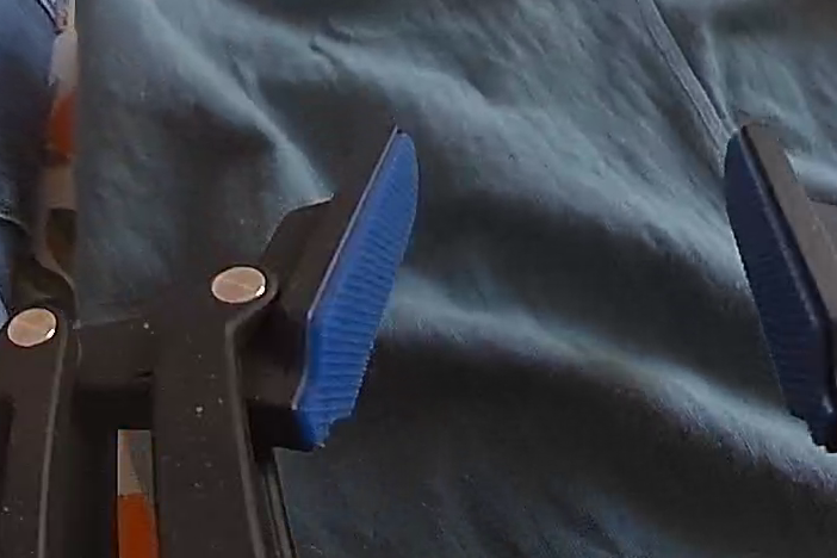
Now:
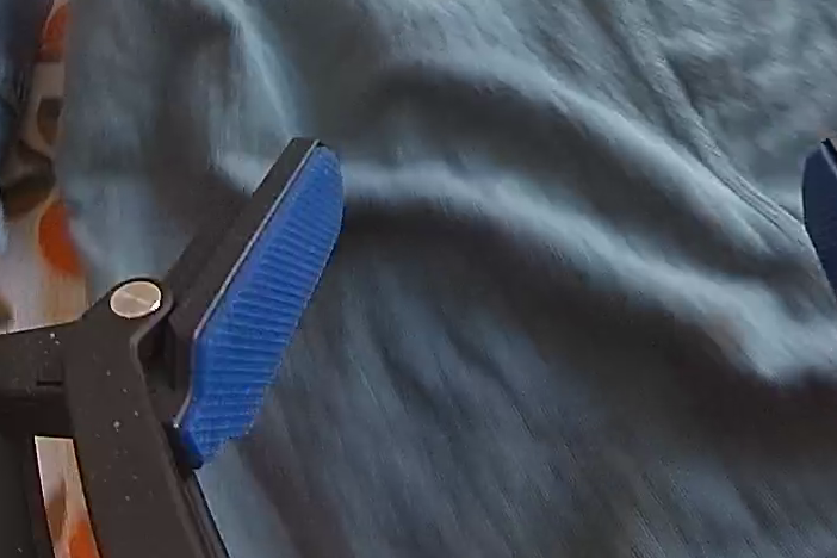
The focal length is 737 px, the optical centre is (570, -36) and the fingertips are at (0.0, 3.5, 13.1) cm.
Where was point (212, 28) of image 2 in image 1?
[237, 145]
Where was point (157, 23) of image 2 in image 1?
[174, 142]
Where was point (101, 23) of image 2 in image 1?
[111, 145]
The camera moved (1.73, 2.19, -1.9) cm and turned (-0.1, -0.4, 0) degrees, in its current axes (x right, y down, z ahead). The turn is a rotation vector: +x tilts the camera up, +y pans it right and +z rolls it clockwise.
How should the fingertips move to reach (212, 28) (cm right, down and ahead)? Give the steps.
In image 1: (237, 145)
Lens distortion: too large to triangulate
Depth by eye ≈ 14.5 cm
Right of the camera ≈ -7.7 cm
Down from the camera ≈ 1.4 cm
Offset = (right, down, depth) - fingertips = (-7.7, 1.4, 14.5) - (0.0, 3.5, 13.1) = (-7.7, -2.1, 1.4) cm
Would closing now pinch that exact spot? no
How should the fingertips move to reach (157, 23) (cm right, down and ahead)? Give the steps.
In image 1: (174, 142)
Lens distortion: too large to triangulate
Depth by eye ≈ 14.0 cm
Right of the camera ≈ -8.9 cm
Down from the camera ≈ 1.2 cm
Offset = (right, down, depth) - fingertips = (-8.9, 1.2, 14.0) - (0.0, 3.5, 13.1) = (-8.9, -2.3, 0.9) cm
Would closing now pinch that exact spot? no
